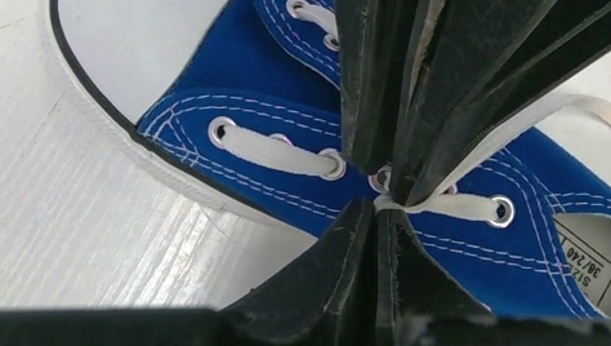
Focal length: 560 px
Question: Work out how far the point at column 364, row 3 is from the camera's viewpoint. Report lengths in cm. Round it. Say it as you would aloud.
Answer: eleven centimetres

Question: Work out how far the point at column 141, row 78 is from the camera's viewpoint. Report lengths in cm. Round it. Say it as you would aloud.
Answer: eighteen centimetres

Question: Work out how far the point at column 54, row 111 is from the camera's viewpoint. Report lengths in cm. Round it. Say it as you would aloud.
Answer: twenty-one centimetres

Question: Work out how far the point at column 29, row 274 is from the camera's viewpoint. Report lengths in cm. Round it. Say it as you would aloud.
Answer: twenty centimetres

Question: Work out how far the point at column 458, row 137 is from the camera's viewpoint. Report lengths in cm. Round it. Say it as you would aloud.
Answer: twelve centimetres

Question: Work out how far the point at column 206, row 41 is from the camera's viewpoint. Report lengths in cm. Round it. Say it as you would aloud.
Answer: eighteen centimetres

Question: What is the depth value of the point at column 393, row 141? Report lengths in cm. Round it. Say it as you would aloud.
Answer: fourteen centimetres

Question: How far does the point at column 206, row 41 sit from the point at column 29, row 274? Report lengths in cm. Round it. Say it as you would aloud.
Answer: ten centimetres

